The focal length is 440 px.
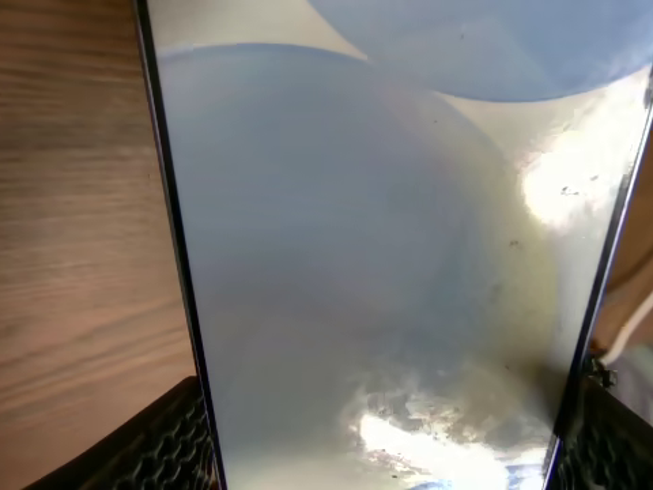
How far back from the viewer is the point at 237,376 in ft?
0.30

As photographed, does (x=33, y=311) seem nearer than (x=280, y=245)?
No

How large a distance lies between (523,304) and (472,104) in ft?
0.13

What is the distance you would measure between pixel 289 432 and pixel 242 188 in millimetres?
53

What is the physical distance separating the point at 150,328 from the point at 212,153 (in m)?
0.19

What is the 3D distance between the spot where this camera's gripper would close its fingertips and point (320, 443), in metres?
0.01

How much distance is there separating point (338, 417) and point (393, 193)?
49 mm

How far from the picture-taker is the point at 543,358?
0.09m

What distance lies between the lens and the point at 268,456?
0.322 ft

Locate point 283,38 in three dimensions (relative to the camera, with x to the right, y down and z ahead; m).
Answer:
(-0.006, -0.031, 0.067)

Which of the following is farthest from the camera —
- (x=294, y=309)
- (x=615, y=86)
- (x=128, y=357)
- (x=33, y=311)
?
(x=128, y=357)

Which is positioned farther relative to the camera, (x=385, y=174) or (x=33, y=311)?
(x=33, y=311)

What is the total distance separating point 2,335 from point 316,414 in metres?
0.18

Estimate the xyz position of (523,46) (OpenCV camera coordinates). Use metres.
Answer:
(0.030, -0.030, 0.064)

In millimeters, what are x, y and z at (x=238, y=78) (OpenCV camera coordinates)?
(-13, -26, 70)

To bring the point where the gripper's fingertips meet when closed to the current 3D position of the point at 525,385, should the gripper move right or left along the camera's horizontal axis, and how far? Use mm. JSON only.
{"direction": "right", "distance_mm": 33}

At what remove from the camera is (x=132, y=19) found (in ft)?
0.51

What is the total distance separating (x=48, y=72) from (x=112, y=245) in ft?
0.24

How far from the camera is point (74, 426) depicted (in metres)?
0.26

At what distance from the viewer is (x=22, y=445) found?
254mm

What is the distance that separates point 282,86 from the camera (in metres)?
0.07

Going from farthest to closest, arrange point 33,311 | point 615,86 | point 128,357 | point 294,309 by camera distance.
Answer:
point 128,357 → point 33,311 → point 294,309 → point 615,86

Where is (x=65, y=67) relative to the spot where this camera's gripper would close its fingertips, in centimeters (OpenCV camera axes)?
(-9.5, -9.3, 6.1)

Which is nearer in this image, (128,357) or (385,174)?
(385,174)

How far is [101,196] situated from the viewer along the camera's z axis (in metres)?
0.19

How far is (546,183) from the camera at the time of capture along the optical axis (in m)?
0.07

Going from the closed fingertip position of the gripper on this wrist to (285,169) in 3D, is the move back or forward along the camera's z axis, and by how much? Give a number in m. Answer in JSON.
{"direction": "back", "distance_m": 0.019}
